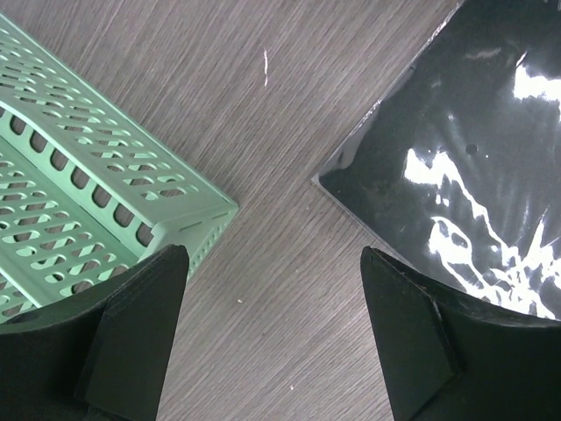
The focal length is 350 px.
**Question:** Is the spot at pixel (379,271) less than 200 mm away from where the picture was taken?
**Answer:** Yes.

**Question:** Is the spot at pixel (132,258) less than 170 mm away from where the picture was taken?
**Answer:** No.

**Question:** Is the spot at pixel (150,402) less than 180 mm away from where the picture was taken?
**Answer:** Yes.

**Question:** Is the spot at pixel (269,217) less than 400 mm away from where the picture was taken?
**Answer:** Yes.

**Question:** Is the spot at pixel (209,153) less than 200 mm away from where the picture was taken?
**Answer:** No.

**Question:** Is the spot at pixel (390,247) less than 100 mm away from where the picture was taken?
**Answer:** No.

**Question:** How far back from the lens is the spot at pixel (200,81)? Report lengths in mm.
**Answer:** Estimated at 231 mm.

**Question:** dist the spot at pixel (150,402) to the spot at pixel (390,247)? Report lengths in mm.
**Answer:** About 155 mm apart.

